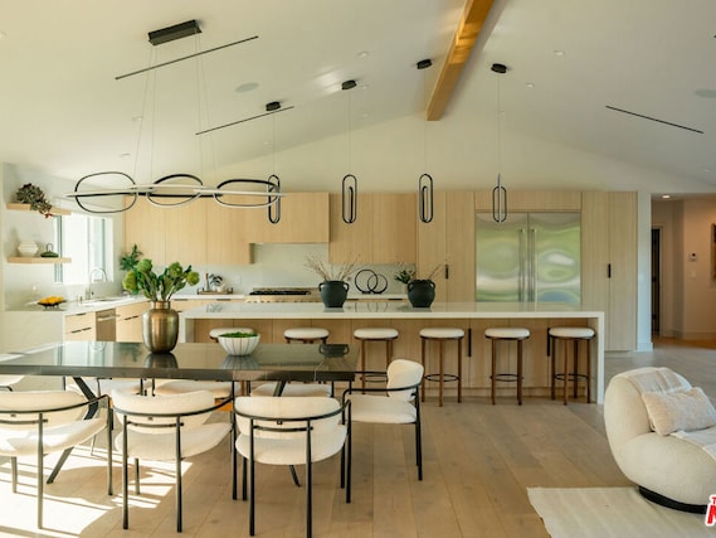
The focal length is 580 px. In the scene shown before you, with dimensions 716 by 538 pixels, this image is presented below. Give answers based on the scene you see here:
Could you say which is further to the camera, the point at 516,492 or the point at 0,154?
the point at 0,154

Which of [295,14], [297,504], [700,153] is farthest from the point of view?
[700,153]

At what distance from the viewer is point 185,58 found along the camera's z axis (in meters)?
4.49

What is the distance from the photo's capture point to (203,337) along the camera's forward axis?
5.65 m

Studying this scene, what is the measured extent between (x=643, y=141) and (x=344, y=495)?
6.21 m

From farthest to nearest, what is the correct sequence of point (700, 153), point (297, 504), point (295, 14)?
point (700, 153) > point (295, 14) > point (297, 504)

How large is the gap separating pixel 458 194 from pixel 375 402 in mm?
5027

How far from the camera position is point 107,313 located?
6.67 m

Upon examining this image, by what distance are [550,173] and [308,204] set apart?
11.8 ft

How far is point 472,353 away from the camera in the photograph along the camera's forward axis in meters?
5.68

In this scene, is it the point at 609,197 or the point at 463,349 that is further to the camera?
the point at 609,197

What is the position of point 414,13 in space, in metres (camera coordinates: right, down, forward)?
(0.48, -2.18, 4.95)

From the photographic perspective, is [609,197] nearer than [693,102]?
No

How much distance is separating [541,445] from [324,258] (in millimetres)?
4882

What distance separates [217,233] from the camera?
8.22 m

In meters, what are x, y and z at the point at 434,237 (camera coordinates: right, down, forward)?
(1.07, -0.44, 8.06)

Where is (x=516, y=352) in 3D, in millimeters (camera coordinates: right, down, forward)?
(1558, 816, 5676)

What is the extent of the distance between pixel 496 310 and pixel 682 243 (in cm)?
616

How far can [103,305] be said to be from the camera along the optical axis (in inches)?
260

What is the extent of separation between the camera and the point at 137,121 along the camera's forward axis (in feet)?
18.4

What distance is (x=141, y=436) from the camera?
10.3ft

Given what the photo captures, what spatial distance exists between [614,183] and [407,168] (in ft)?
9.98

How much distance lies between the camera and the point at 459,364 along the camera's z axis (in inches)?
215
